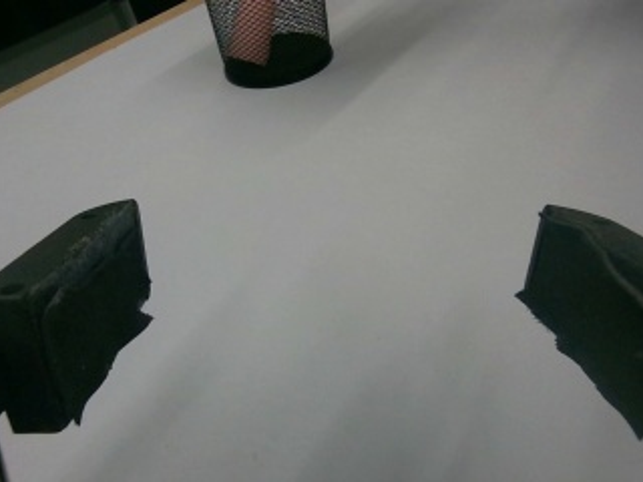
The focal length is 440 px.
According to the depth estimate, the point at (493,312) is 159 mm from the camera.
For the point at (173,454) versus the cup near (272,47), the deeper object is the cup near (272,47).
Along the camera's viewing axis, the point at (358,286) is 175 mm out.
